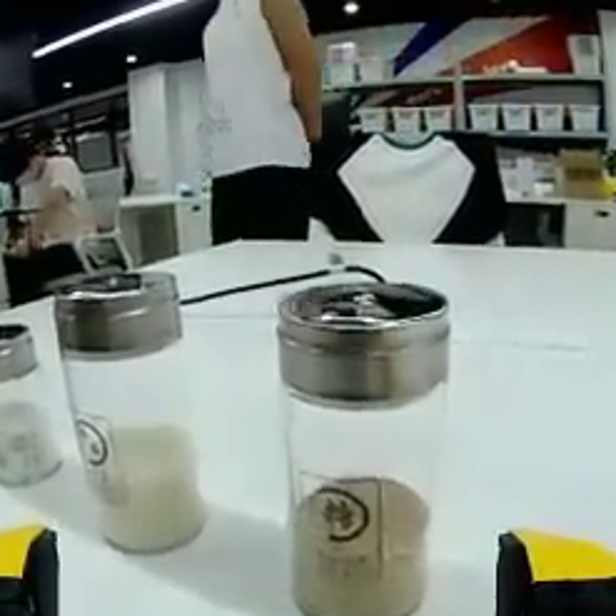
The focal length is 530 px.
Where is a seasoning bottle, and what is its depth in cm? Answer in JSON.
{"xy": [362, 350], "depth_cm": 14.2}
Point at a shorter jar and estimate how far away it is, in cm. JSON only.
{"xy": [1, 352], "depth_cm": 25.5}
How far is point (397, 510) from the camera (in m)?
0.15
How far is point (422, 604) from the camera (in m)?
0.18
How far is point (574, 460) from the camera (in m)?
0.26
